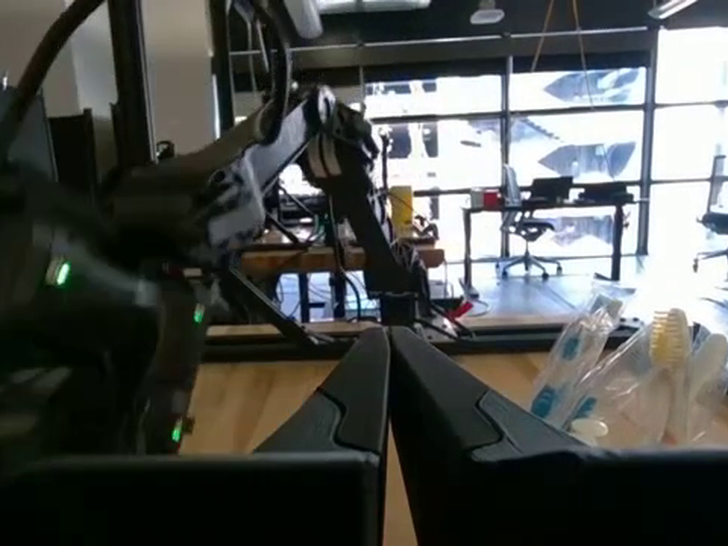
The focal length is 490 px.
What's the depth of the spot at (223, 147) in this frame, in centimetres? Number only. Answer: 31
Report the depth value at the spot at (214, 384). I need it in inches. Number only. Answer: 25
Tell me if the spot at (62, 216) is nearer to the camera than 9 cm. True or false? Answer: false
